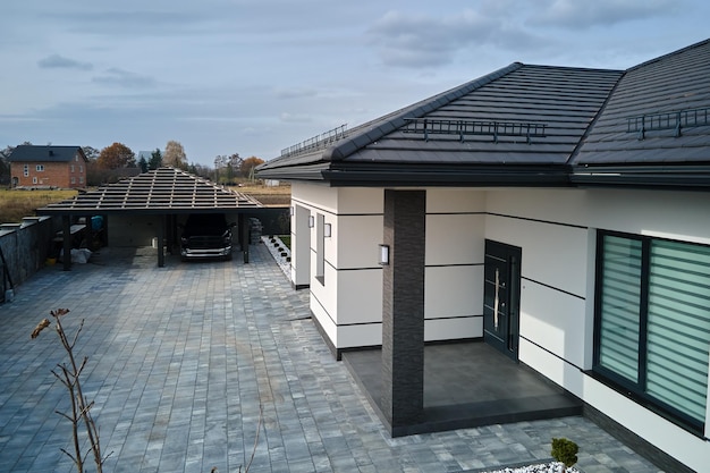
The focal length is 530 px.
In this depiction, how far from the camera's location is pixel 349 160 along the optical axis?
5.46m

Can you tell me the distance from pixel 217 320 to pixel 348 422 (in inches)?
230

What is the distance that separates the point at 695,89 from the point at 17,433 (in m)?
9.45

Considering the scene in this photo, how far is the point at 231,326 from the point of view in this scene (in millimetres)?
11164

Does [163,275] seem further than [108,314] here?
Yes

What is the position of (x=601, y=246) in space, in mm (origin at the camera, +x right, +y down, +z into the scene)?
(3055, 126, 6574)

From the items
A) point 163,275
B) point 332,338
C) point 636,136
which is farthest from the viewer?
point 163,275

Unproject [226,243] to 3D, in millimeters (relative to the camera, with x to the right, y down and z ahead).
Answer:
(-4732, 250, 19516)

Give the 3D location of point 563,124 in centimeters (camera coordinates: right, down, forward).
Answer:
(291, -157, 743)

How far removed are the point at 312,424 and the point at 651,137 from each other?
5137 millimetres

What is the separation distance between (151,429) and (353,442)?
2499 millimetres

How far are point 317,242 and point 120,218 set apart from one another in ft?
48.8

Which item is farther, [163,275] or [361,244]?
[163,275]

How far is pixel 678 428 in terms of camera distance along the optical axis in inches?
209

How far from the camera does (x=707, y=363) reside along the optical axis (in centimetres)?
516

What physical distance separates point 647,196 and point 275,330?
24.2ft

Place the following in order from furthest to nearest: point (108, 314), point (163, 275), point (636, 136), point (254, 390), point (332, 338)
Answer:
point (163, 275)
point (108, 314)
point (332, 338)
point (254, 390)
point (636, 136)

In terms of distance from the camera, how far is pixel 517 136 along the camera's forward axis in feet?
22.2

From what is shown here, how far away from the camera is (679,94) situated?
6891mm

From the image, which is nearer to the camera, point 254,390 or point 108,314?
point 254,390

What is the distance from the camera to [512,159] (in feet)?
20.1

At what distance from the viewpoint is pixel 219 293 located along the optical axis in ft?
47.1

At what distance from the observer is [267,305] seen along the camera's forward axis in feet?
42.4
